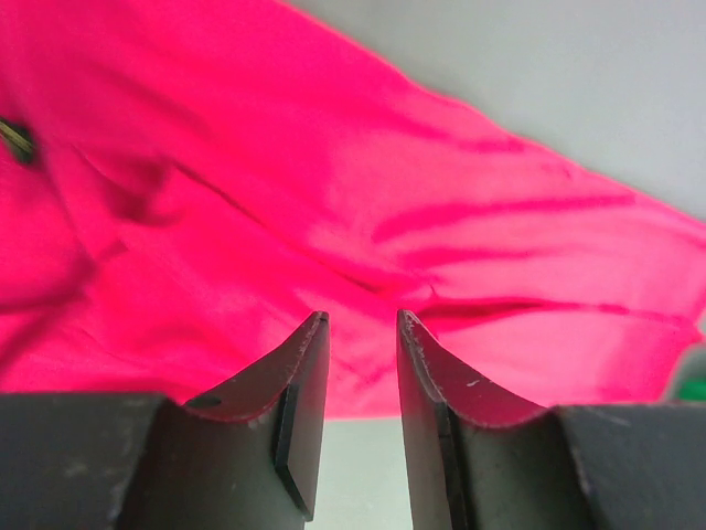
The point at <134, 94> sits 6.8 in from the camera.
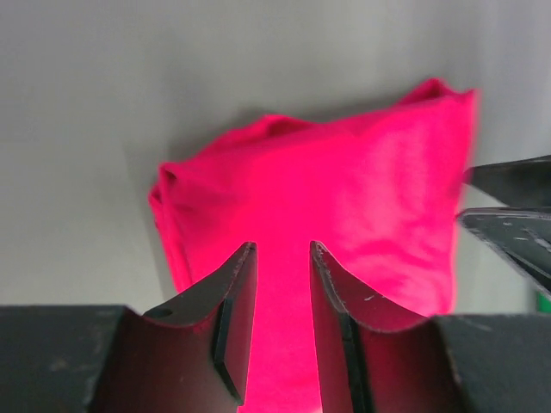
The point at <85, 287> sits 6.3 in from the camera.
